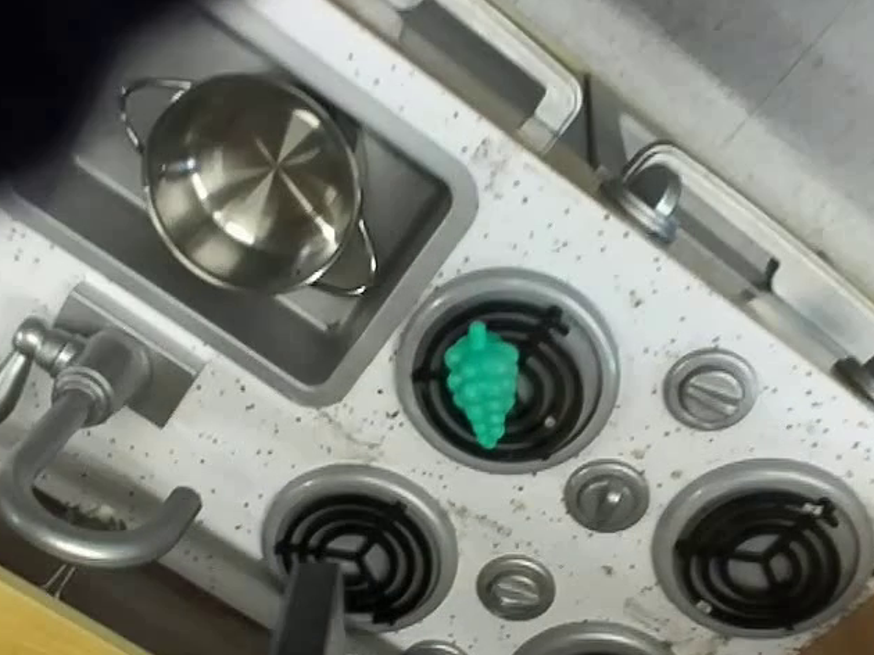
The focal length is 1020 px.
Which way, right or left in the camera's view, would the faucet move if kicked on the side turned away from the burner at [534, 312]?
right
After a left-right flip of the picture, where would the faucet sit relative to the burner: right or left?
right
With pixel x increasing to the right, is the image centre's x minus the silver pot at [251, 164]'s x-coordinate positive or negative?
positive
